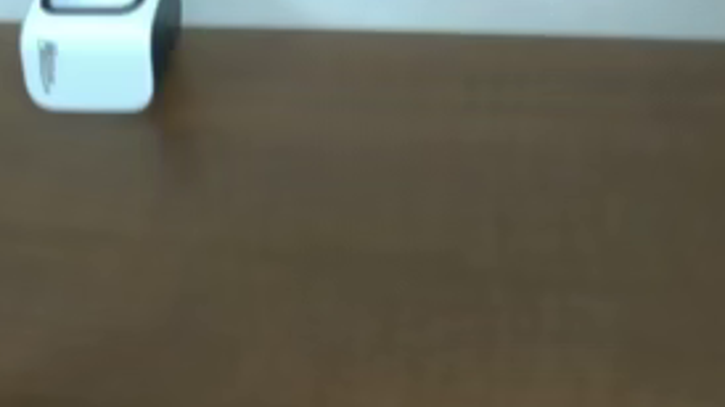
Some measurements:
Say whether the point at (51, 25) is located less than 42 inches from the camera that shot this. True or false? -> true
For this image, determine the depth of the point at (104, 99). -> It's about 561 millimetres away.
